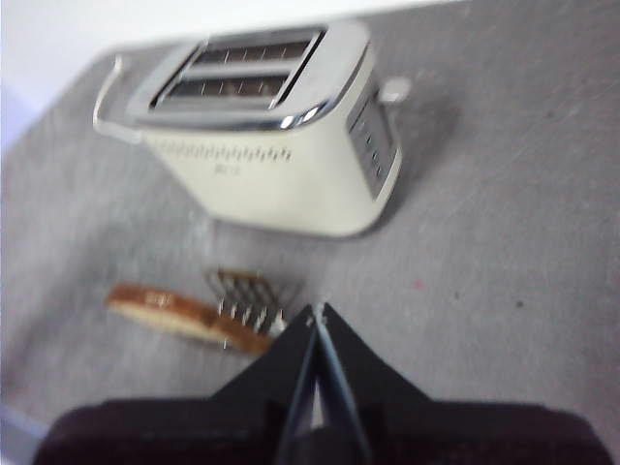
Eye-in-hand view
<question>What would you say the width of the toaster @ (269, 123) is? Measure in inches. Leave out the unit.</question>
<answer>10.0</answer>
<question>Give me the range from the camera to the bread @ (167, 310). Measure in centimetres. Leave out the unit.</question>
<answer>32.9</answer>
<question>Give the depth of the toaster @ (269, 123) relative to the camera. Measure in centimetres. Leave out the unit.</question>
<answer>35.9</answer>
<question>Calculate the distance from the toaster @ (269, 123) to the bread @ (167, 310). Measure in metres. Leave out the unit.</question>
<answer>0.168</answer>
